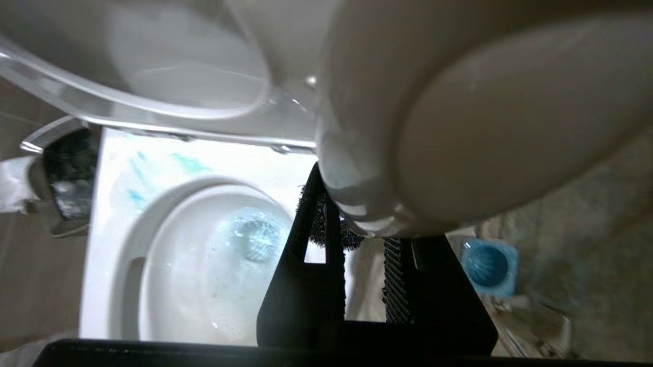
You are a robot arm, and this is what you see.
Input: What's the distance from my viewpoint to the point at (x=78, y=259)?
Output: 80.8 cm
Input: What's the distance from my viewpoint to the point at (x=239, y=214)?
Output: 58.7 cm
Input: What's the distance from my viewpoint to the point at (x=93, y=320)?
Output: 44.4 cm
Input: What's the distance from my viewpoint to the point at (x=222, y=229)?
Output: 59.3 cm
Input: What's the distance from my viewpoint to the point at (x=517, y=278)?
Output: 64.4 cm
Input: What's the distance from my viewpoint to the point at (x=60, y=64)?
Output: 28.9 cm
